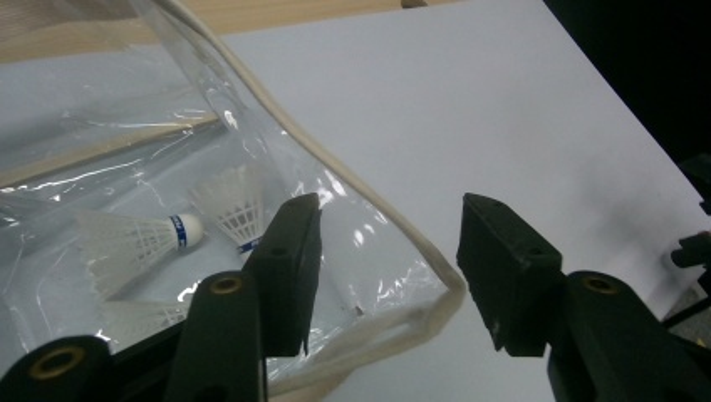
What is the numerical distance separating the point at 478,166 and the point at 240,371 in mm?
410

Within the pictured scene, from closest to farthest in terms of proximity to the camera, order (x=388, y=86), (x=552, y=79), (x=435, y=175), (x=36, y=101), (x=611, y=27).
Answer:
(x=36, y=101), (x=435, y=175), (x=388, y=86), (x=552, y=79), (x=611, y=27)

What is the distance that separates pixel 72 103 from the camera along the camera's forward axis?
29.9cm

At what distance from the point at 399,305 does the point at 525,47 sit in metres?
0.45

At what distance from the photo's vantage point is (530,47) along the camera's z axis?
21.71 inches

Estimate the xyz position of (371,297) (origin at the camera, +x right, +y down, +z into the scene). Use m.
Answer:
(0.015, 0.085, 0.319)

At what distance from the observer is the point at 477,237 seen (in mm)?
90

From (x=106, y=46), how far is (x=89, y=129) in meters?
0.09

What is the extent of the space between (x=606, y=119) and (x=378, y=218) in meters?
0.43

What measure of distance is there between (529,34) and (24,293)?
0.67m

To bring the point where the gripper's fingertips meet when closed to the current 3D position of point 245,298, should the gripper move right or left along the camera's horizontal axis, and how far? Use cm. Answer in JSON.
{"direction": "left", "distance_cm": 3.0}

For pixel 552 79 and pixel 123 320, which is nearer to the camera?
pixel 123 320

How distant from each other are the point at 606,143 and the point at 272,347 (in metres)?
0.60

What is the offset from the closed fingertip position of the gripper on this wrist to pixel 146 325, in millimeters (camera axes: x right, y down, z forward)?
(-157, 82, 142)

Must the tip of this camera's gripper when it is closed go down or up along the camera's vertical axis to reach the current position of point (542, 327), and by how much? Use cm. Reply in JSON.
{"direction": "down", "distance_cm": 2.0}

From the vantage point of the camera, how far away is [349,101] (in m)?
0.40

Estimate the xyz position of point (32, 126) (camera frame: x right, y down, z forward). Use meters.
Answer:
(-0.252, -0.058, 0.283)

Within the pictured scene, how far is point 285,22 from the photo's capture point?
437mm

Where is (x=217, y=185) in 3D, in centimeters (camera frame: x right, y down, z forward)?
(-11.7, -1.3, 31.0)

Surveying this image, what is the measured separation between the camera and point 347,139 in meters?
0.38

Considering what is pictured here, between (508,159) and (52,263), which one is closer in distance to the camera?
(52,263)

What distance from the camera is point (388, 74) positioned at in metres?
0.43

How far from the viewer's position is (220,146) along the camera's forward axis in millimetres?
327

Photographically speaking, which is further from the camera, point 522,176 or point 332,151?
point 522,176

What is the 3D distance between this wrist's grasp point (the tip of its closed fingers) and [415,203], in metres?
0.27

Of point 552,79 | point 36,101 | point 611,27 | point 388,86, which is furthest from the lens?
point 611,27

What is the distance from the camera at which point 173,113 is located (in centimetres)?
32.3
